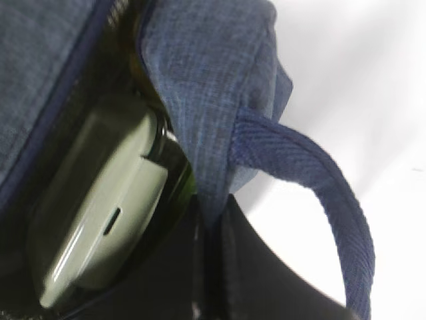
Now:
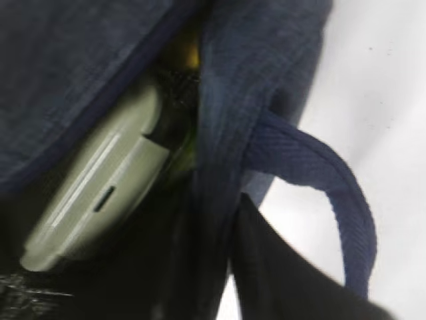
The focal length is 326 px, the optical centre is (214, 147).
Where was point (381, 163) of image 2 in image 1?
out of view
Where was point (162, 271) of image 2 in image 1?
on the gripper
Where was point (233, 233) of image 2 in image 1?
on the gripper
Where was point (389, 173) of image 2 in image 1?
out of view
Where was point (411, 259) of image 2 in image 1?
out of view
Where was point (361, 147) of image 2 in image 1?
out of view
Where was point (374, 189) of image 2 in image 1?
out of view
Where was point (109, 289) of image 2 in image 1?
on the gripper
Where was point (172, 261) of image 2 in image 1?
on the gripper
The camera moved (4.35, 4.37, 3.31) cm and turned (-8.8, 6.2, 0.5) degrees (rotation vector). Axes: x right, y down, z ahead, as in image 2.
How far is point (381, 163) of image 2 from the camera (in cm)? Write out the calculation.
In image 1: out of view, so can't triangulate
Depth by eye ≈ 26.6 cm
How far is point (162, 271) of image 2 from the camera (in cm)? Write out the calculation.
In image 1: it moves with the camera, so can't triangulate
Depth by eye ≈ 7.3 cm
